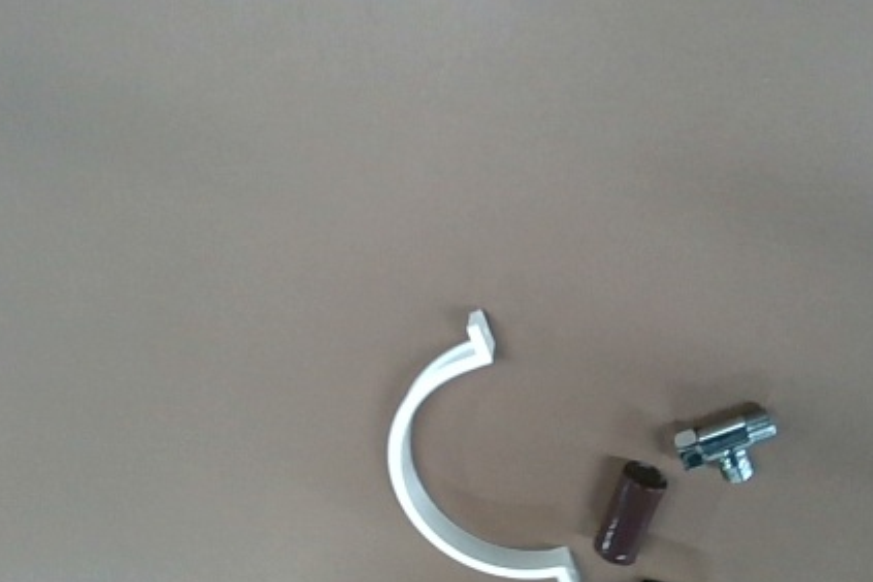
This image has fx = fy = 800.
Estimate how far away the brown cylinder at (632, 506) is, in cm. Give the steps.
True size: about 6.4 cm
Opposite edges: (608, 559), (650, 467)
Size in pixels = sqrt((650 - 608)^2 + (559 - 467)^2) = 101 px
Distance = focal length * true size / size in pixels = 800 * 6.4 / 101 = 50.7 cm
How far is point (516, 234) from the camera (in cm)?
46.4
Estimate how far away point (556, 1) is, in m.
0.415
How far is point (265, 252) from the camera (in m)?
0.489
